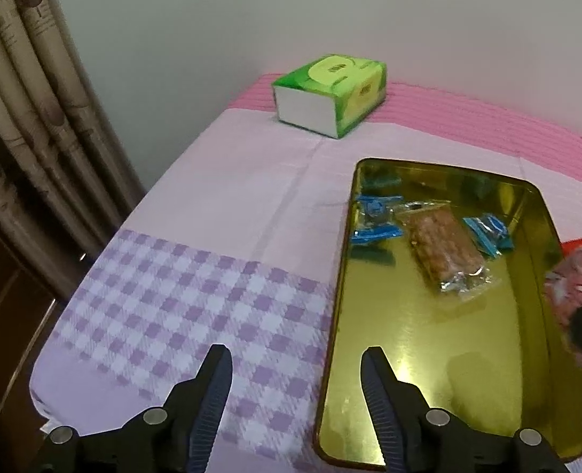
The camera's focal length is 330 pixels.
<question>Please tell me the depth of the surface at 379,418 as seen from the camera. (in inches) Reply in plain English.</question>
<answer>It's about 3.4 inches away.</answer>
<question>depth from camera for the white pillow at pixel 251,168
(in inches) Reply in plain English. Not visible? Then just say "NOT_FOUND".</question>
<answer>NOT_FOUND</answer>
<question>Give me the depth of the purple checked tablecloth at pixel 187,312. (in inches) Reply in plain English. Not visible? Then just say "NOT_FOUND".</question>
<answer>Somewhere near 9.9 inches.</answer>
